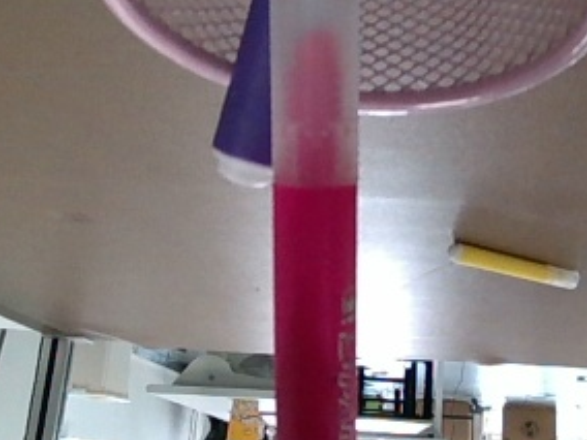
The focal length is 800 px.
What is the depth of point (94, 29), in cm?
34.2
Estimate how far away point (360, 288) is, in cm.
80.0
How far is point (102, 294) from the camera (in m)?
0.92
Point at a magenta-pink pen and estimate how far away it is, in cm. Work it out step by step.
Pixel: (313, 7)
Endpoints: (275, 331), (354, 331)
Size in the image = 354 - 275 = 79 px
Actual size ~ 1.3 cm
Distance from the camera = focal length * actual size / size in the image = 800 * 1.3 / 79 = 13.2 cm
